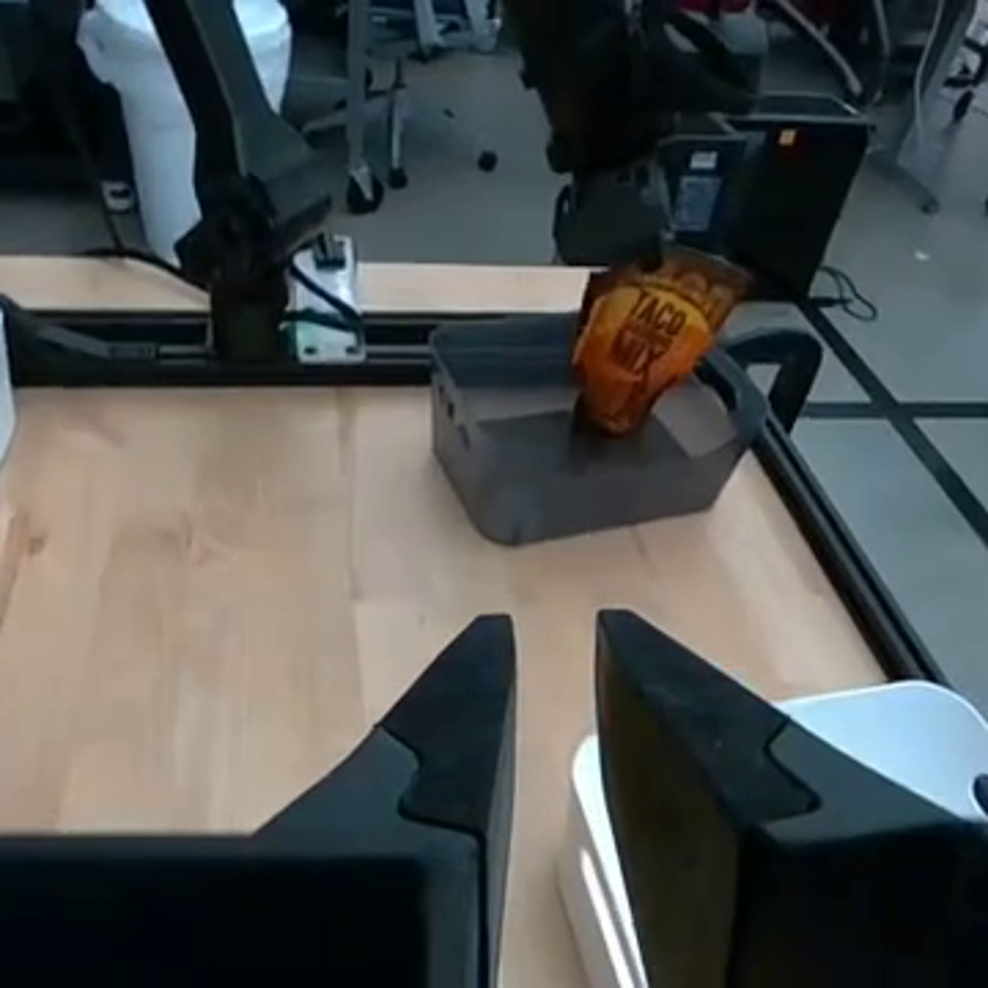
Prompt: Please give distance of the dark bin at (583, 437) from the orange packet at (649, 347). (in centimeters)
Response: 7.2 cm

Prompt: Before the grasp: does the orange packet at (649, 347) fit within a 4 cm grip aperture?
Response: no

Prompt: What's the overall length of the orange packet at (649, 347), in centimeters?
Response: 12.4 cm

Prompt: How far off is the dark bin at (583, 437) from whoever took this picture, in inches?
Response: 22.5 in

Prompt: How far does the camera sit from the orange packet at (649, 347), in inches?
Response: 21.0 in

